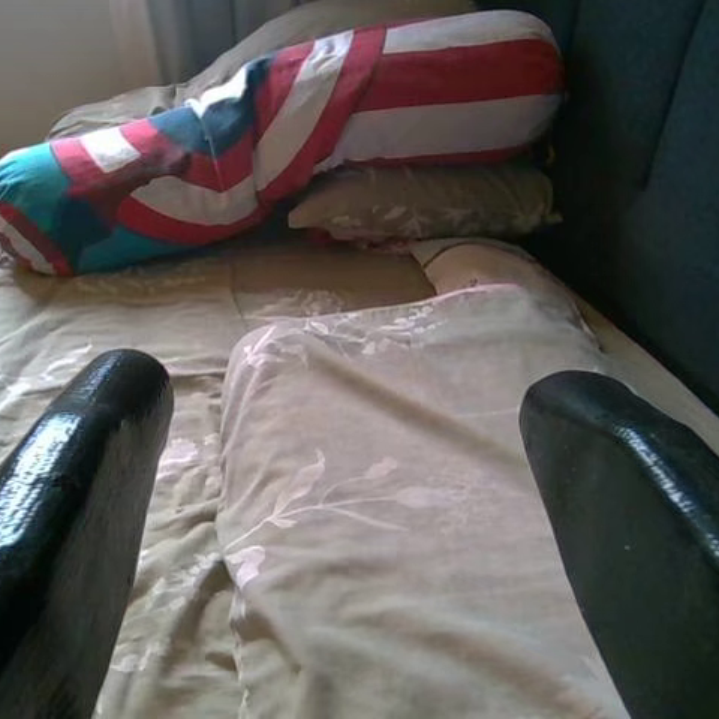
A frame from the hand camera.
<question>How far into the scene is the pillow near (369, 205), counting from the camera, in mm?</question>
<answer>Roughly 883 millimeters.</answer>
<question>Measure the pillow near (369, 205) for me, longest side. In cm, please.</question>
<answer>Roughly 39.3 centimeters.</answer>
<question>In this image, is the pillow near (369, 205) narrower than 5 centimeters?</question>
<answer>No.</answer>
